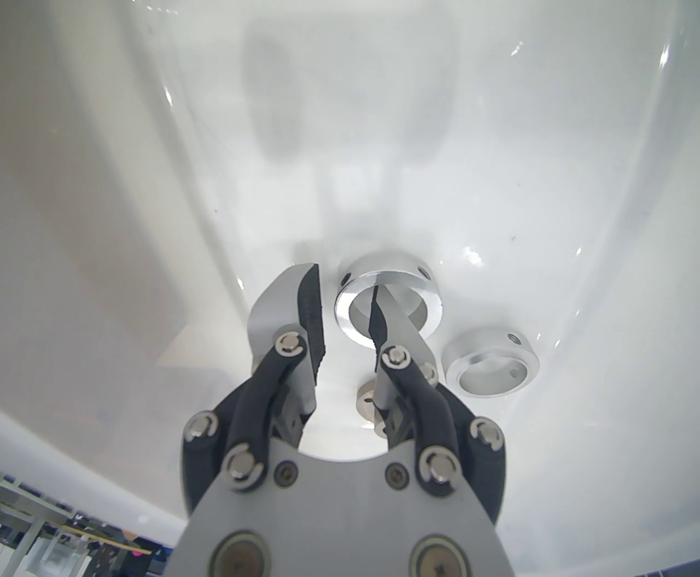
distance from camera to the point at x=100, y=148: 10 centimetres
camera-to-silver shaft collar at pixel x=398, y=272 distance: 11 centimetres
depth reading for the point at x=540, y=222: 10 centimetres
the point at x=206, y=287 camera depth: 15 centimetres
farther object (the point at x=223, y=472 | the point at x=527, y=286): The point at x=527, y=286
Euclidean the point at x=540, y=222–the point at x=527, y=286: 3 centimetres
